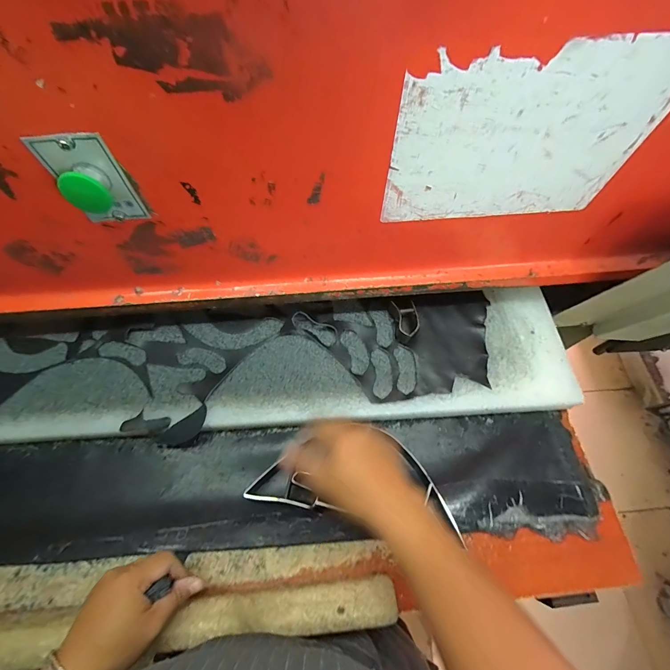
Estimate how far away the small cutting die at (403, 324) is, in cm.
50.4
